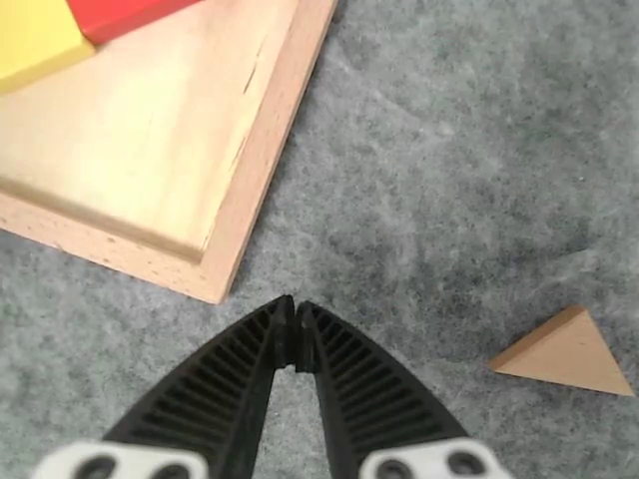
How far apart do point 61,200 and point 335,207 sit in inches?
3.27

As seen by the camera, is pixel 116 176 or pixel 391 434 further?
pixel 116 176

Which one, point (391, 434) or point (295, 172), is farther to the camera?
point (295, 172)

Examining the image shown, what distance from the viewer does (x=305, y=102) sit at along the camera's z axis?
0.141 metres

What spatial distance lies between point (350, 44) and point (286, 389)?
0.110 meters

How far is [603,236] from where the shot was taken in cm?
14.5

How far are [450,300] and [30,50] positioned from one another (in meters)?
0.145

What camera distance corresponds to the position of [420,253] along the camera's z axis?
14.4cm

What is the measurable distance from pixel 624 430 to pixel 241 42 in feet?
0.576

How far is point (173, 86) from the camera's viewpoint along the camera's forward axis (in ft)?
0.450

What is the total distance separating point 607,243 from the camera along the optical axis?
0.476 ft

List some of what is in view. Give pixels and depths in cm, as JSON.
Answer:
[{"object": "plain wood-coloured triangle", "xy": [564, 353], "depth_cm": 13.9}]

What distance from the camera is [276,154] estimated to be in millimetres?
132

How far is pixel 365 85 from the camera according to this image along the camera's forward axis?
14.1 centimetres

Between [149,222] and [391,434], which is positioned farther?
[149,222]

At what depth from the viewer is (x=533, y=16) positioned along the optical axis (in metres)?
0.142

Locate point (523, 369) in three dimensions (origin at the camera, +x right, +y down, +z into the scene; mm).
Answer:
(64, 42, 139)

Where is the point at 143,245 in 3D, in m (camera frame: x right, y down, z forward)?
(-0.049, 0.003, 0.129)
